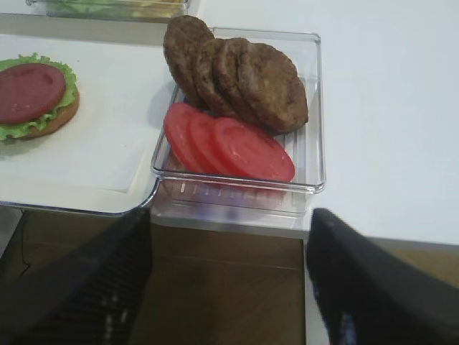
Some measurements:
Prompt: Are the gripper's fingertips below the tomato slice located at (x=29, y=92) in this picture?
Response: yes

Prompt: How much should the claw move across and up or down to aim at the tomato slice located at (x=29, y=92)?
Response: left by 19.1 cm; up by 0.6 cm

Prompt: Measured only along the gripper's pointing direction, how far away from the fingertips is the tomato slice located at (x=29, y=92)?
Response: approximately 23.3 cm

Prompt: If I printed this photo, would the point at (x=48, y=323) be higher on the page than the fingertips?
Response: no

